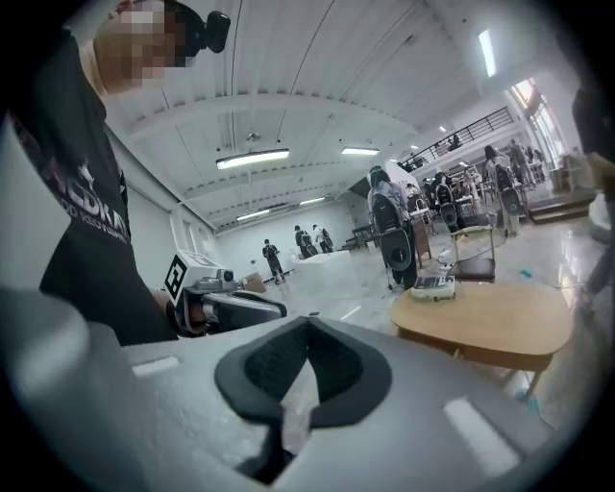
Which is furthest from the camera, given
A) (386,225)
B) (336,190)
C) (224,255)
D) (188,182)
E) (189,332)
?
(336,190)

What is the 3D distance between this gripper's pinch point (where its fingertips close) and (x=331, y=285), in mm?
2941

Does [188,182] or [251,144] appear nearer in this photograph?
[251,144]

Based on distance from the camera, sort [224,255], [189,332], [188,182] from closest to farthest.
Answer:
[189,332] < [188,182] < [224,255]

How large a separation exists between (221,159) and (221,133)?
40.2cm

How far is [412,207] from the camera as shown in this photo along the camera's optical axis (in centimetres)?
395.9

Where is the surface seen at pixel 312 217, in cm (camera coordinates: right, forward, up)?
(14.5, 524.9, 97.1)

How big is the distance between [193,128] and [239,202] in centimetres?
300.5

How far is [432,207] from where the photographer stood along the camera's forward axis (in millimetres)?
3896

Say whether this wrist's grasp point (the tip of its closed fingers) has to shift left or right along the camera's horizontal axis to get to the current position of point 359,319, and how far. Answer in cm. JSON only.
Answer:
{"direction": "right", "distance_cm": 60.8}

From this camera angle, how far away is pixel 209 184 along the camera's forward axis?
2.693 m

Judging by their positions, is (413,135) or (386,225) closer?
(386,225)

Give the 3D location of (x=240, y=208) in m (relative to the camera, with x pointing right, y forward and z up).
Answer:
(-2.243, 4.441, 1.188)

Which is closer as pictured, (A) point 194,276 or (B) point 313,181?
(A) point 194,276

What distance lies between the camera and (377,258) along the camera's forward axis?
3.693 m

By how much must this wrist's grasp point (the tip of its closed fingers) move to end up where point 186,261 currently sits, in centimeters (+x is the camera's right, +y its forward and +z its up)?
(-15.8, 5.5, 2.9)

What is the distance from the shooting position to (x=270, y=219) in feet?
15.892

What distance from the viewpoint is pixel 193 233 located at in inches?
125.47

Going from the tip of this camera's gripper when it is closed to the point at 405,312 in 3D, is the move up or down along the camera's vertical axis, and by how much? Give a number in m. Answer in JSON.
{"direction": "down", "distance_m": 0.358}

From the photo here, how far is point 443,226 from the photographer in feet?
10.596

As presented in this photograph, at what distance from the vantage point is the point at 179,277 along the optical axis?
15.7cm

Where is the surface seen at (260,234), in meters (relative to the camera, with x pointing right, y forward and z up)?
(-1.622, 4.755, 0.309)

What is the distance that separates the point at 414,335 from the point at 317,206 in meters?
5.084

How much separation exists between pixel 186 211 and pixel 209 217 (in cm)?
108.0

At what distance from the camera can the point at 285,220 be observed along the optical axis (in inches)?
196.01

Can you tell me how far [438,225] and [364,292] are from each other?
3.422m

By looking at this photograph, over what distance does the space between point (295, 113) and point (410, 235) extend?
7.781 feet
